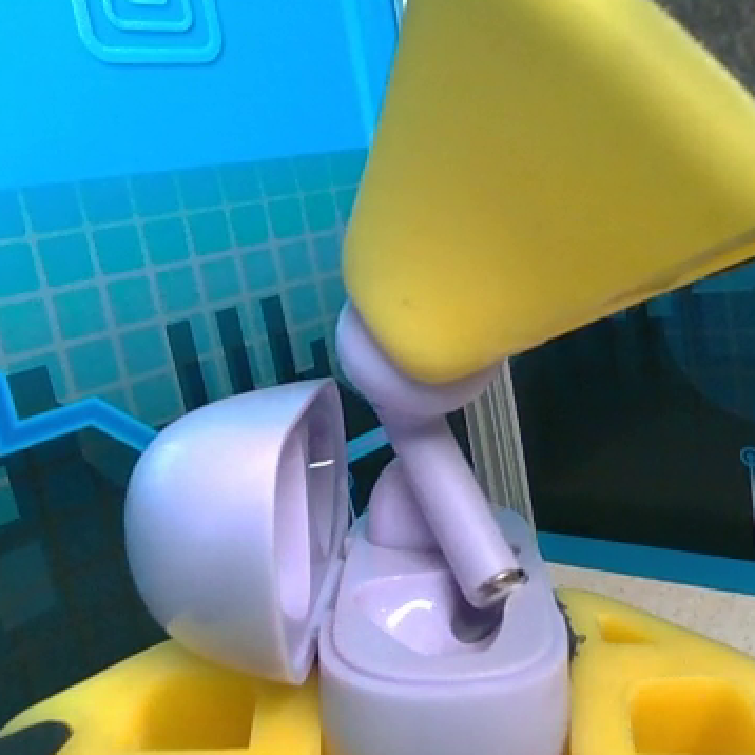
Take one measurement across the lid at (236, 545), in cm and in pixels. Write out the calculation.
True size ≈ 2.6 cm
Edge pixels: (236, 397), (236, 667)
Size in the image = 667 - 397 = 270 px
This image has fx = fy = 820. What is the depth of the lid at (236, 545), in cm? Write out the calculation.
Depth = focal length · true size / size in the image = 820 · 2.6 / 270 = 7.9 cm
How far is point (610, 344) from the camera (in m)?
0.749
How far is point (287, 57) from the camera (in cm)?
66.7
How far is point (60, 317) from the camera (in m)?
0.521
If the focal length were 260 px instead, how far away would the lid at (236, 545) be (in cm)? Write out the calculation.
Depth = focal length · true size / size in the image = 260 · 2.6 / 270 = 2.5 cm
